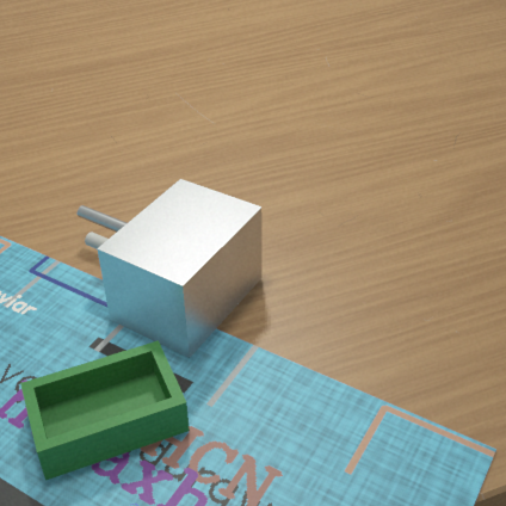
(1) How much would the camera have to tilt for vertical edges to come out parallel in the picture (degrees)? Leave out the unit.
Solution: 40
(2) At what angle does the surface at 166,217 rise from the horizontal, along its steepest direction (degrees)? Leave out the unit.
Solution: 0
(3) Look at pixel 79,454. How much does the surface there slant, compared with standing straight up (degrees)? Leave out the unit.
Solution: 0
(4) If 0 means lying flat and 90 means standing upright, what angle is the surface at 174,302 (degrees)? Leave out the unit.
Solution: 90
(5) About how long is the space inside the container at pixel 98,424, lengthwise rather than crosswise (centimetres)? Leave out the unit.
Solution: 6
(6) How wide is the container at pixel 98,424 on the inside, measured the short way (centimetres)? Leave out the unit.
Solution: 3
